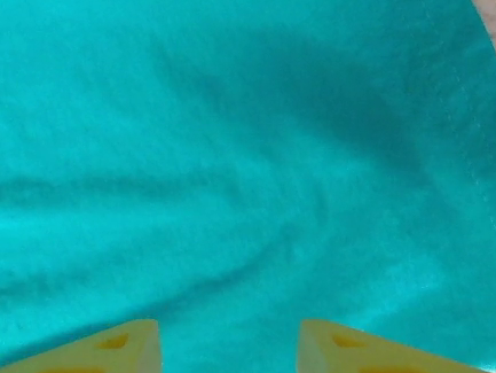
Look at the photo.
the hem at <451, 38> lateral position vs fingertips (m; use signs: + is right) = +0.066
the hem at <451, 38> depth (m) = 0.130
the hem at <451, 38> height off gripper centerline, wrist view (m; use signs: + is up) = +0.050
